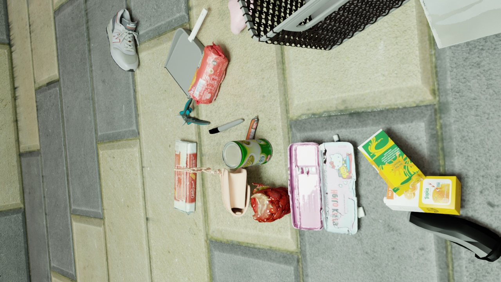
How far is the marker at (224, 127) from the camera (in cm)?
101.4
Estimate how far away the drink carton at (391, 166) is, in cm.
67.9
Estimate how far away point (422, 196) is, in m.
0.643
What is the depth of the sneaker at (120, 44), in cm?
126.6
